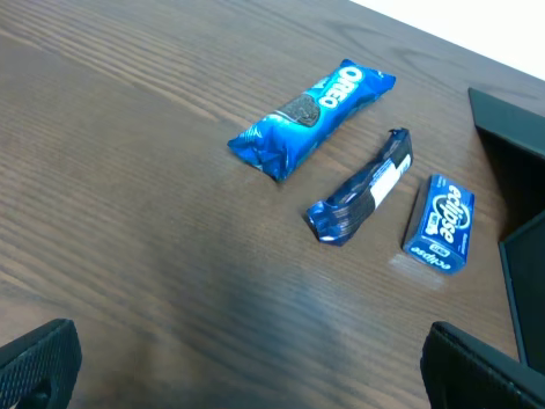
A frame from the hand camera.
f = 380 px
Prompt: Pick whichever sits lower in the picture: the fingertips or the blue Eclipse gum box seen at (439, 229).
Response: the fingertips

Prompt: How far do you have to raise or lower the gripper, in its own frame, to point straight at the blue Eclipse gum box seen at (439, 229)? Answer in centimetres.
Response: 6cm down

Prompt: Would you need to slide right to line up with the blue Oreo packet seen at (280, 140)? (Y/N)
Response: Y

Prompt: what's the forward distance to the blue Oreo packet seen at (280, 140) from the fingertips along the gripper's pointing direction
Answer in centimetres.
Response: approx. 18cm

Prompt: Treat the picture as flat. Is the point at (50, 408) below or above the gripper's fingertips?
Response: below

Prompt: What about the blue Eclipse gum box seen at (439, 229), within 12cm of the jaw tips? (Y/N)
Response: N

